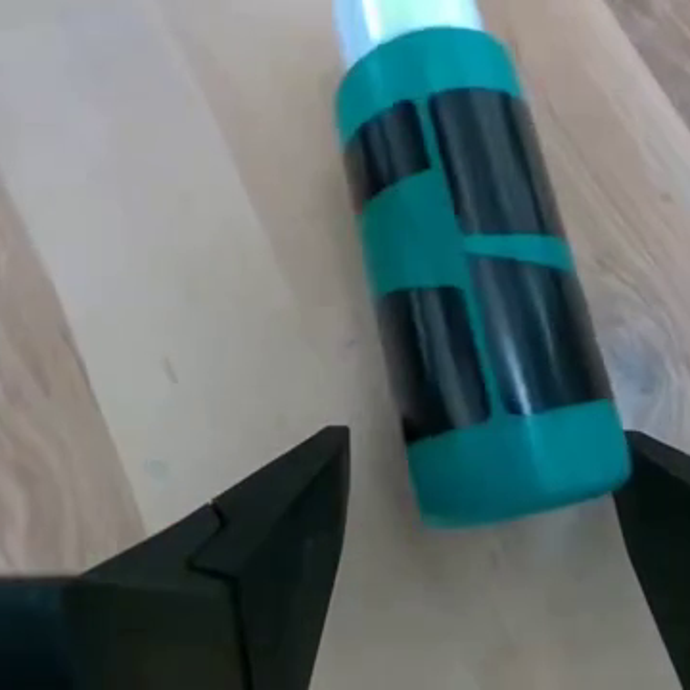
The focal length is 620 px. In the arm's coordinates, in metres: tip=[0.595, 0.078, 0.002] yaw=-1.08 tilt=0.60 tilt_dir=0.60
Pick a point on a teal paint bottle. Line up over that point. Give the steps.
Teal paint bottle: at (470, 288)
Going straight down, the gripper lands at: (482, 455)
Gap right in the image ≈ -0.003 m
Gap up in the image ≈ 0.021 m
Image right, in the arm's axes = (cos(yaw), sin(yaw)) = (cos(-1.08), sin(-1.08)) = (0.471, -0.882)
Image up, in the arm's axes = (-sin(yaw), cos(yaw)) = (0.882, 0.471)
Move = gap right * image right + gap up * image up = -0.003 * (0.471, -0.882) + 0.021 * (0.882, 0.471) = (0.017, 0.013) m
New position = tip + move = (0.595, 0.078) + (0.017, 0.013) = (0.612, 0.091) m
Distance to move = sqrt(0.017^2 + 0.013^2) = 0.021 m
Lined up already (within 0.02 m)? 0.021 >= 0.02, so no
